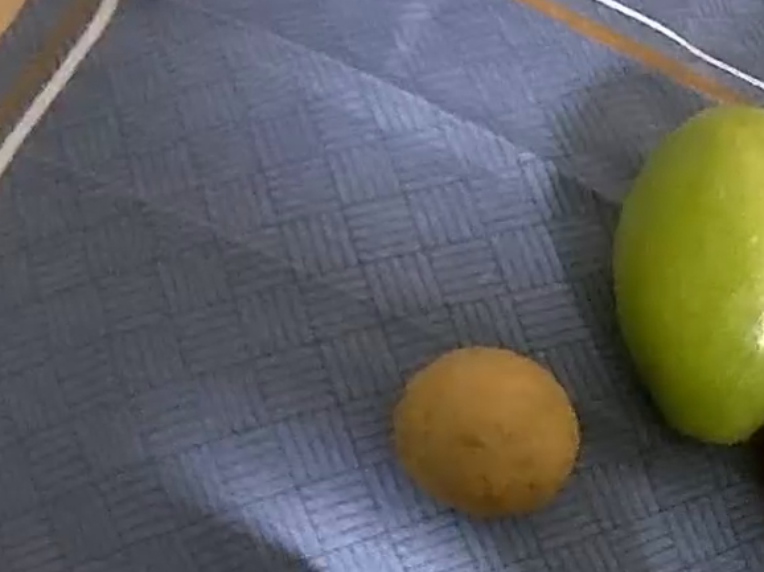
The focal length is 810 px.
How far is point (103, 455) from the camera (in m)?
0.12
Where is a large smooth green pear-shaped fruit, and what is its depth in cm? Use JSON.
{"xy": [735, 238], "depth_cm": 10.9}
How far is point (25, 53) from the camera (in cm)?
12.7
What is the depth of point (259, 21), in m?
0.13
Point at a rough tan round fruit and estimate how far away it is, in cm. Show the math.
Location: (485, 428)
Endpoints: (403, 392), (571, 469)
Apparent size = √((571 - 403)² + (469 - 392)²) = 185 px
Actual size ≈ 2.6 cm
Distance from the camera = focal length · actual size / apparent size = 810 · 2.6 / 185 = 11.4 cm
